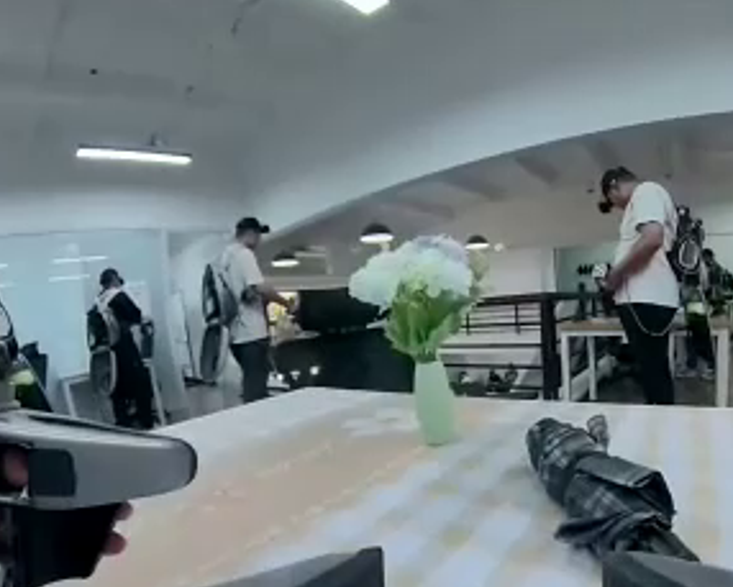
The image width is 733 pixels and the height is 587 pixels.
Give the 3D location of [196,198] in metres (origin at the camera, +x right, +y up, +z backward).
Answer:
(-2.447, 1.366, -5.683)

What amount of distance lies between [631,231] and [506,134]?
166.7 centimetres

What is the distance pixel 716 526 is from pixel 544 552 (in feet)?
0.546

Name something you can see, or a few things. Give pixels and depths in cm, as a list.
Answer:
- umbrella [606, 483]: 23.6 cm

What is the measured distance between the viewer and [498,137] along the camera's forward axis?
3103mm

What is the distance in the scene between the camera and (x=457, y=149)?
340.4cm

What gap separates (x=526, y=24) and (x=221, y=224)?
4.577 m

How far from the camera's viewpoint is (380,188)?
409.4 cm

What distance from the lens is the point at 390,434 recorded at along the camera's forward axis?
0.640 metres

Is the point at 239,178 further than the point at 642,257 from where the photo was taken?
Yes

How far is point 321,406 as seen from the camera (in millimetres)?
924

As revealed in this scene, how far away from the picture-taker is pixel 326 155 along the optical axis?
4663 millimetres

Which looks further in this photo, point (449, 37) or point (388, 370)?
point (449, 37)

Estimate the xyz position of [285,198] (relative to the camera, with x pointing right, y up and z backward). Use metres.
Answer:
(-1.083, 1.253, -5.339)

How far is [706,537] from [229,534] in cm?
47.4

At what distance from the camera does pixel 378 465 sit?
512 mm

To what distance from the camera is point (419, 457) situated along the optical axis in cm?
51.9
